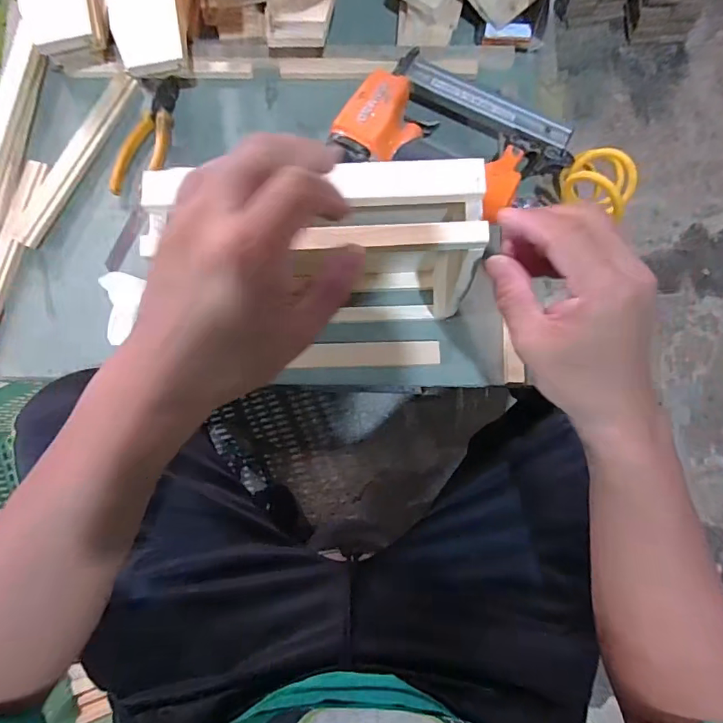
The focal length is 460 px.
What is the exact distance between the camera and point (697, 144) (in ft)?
3.497

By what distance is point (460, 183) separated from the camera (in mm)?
304

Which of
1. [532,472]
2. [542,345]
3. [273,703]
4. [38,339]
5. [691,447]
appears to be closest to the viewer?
[542,345]

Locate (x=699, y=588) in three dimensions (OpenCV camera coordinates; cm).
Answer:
(20.6, 13.9, 27.5)

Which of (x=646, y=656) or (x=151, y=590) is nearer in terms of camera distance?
(x=646, y=656)

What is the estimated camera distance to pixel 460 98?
508 mm

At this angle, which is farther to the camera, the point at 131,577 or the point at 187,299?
the point at 131,577

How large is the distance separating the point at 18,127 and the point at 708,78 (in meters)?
1.368

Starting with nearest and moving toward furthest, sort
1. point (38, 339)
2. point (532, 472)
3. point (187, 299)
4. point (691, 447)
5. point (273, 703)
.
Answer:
point (187, 299) < point (273, 703) < point (532, 472) < point (38, 339) < point (691, 447)

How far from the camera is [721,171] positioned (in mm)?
1052

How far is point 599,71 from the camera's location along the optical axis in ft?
3.563

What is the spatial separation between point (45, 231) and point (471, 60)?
524mm

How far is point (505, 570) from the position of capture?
1.437 ft

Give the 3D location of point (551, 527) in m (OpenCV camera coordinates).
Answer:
(0.183, 0.161, 0.440)

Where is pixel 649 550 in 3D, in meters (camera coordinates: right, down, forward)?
(0.177, 0.117, 0.279)

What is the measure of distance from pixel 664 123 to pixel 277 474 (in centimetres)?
117.2

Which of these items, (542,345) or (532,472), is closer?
(542,345)

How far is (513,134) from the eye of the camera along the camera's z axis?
1.647 feet

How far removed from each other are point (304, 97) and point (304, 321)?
0.425 metres

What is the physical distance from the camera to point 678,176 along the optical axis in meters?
1.015

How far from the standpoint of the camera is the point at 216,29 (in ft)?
1.801

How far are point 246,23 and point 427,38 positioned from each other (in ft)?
0.702

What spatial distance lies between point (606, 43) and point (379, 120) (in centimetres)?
100.0
